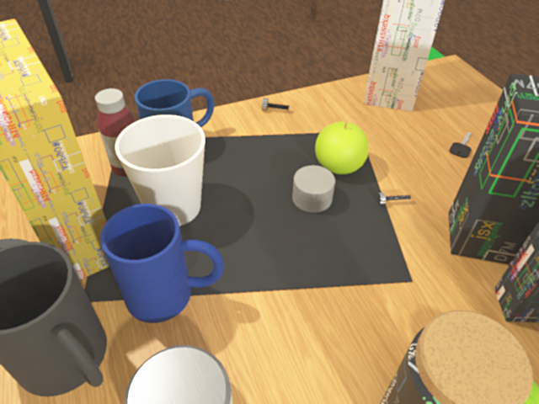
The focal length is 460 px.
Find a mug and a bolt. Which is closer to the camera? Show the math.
Mug: at (159, 274), depth ≈ 39.6 cm
Bolt: at (268, 104), depth ≈ 68.3 cm
Comparison: 39.6 < 68.3
Closer: mug
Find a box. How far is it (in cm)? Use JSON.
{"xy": [45, 157], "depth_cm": 37.0}
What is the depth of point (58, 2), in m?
2.890
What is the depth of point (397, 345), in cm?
43.7
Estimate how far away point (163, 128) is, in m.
0.518
